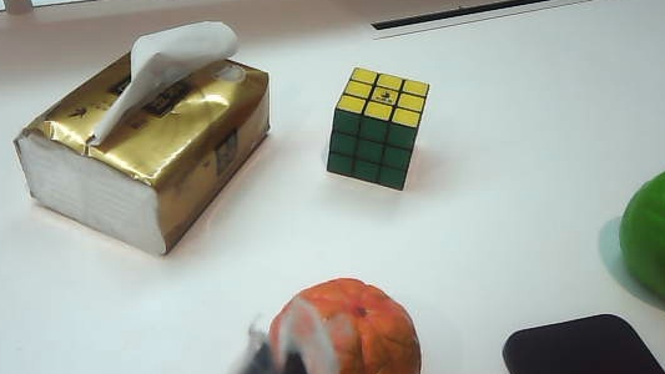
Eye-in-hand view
A mislabeled point sits on the cube at x=379, y=106 although it was supposed to mark the gold tissue pack at x=139, y=187. Is the mistake an offset to the left or right?
right
So that the arms' paths don't cross, which object should the right-hand arm in the image handle, the orange at x=377, y=347 or the gold tissue pack at x=139, y=187?
the orange
Flicking between left and right images of a stereo camera here, which would appear to jump more: the orange at x=377, y=347 or the cube at x=379, y=106?
the orange
Would the cube at x=379, y=106 lead if the orange at x=377, y=347 and the cube at x=379, y=106 got reeled in toward the camera together?
no
